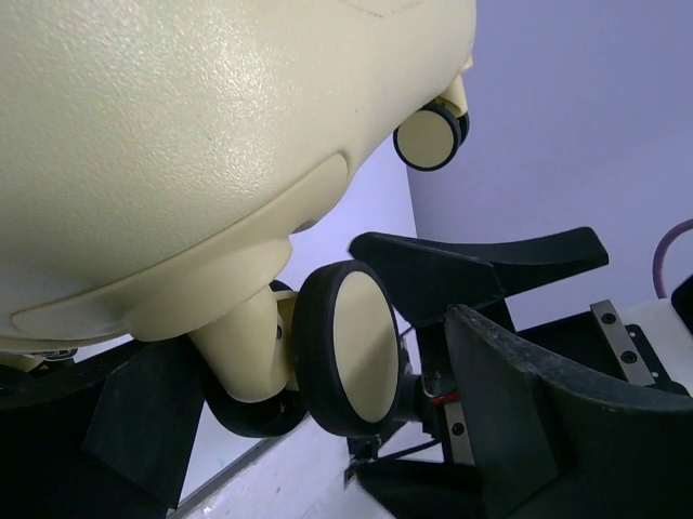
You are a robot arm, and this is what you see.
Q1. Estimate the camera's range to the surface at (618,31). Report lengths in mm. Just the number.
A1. 632

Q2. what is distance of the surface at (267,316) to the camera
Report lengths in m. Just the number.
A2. 0.11

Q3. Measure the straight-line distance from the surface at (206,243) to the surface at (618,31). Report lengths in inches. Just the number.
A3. 31

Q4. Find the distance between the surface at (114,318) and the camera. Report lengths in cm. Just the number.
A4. 8

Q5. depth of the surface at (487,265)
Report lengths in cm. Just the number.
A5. 19

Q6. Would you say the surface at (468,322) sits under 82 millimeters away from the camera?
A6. no

